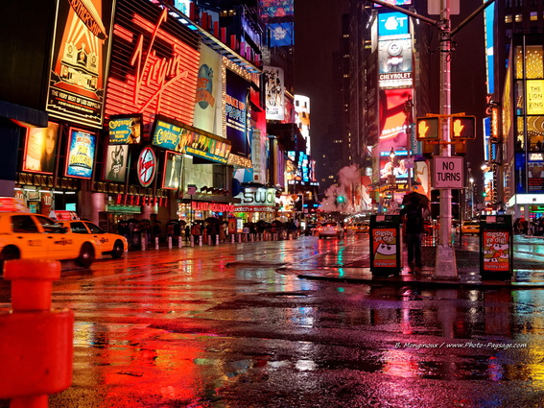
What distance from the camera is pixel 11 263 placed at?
7.63 ft

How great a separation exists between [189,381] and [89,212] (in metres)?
35.4

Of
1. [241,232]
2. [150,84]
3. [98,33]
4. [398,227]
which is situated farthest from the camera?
[241,232]

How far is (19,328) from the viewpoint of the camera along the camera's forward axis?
2.32 meters

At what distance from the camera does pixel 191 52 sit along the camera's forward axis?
163 ft

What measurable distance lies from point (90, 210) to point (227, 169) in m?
27.4

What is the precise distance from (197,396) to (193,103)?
47486 millimetres

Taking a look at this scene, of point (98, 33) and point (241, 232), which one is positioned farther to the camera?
point (241, 232)

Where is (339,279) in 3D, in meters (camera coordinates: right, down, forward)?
(1.70, 1.91, 14.84)

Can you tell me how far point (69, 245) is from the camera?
18843 millimetres

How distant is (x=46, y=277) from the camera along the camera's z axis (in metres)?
2.34

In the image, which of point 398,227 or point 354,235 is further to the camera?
point 354,235

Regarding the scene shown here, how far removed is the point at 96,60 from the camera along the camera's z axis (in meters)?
35.9

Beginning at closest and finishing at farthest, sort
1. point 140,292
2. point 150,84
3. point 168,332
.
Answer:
1. point 168,332
2. point 140,292
3. point 150,84

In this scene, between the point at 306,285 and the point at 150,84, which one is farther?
the point at 150,84

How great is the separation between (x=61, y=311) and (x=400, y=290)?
11.4 metres

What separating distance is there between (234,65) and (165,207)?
62.0 feet

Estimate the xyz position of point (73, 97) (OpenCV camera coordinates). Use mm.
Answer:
(-11724, -6287, 34428)

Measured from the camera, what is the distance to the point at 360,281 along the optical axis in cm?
1448

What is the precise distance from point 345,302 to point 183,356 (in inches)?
197

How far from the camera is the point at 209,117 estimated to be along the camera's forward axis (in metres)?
55.8

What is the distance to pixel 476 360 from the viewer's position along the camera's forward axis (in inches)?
245

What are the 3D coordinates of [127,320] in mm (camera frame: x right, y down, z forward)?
(-2179, 1746, 8784)
